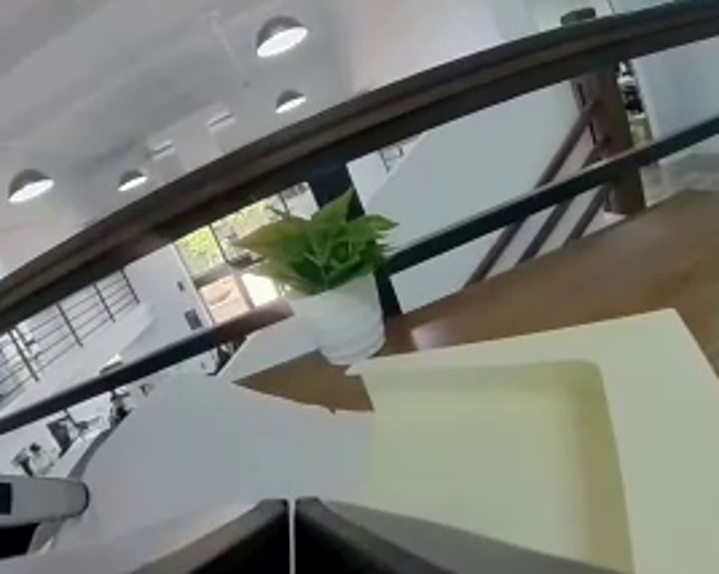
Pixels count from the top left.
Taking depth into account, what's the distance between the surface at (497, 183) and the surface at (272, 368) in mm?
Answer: 1989 mm
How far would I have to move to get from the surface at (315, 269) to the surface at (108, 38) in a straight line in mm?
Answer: 4797 mm
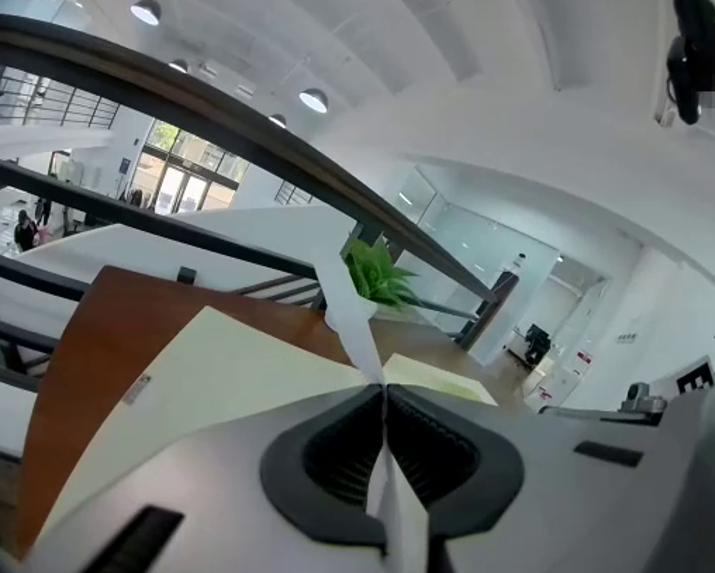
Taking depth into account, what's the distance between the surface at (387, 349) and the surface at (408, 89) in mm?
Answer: 4568 mm
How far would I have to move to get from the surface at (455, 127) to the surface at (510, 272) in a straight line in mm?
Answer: 2054 mm
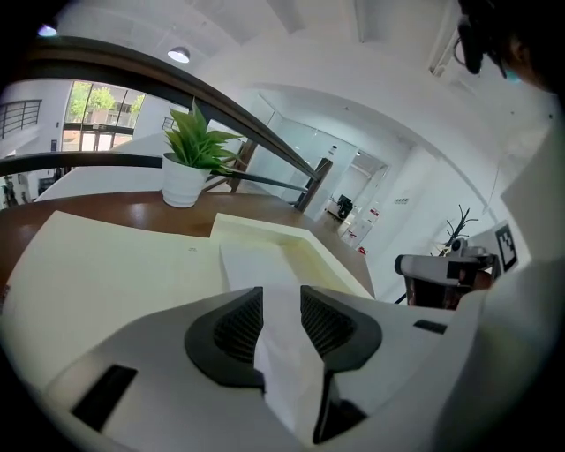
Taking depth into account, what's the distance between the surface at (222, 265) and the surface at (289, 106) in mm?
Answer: 4656 mm
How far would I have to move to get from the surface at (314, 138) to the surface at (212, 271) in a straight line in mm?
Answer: 4097 mm
